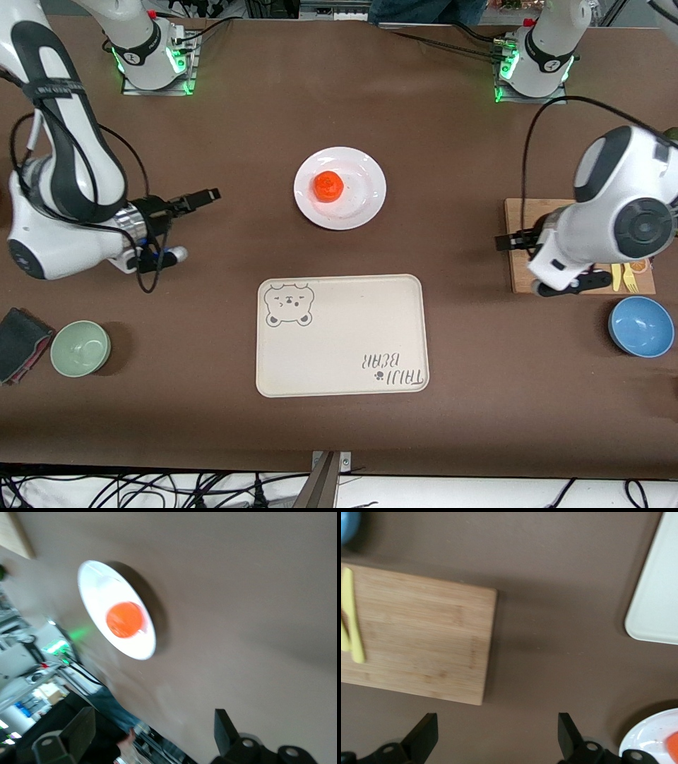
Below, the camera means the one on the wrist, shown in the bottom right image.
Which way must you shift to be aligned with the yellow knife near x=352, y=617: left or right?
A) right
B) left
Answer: B) left
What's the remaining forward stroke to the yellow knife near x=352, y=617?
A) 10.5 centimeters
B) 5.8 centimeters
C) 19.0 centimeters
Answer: C) 19.0 centimeters
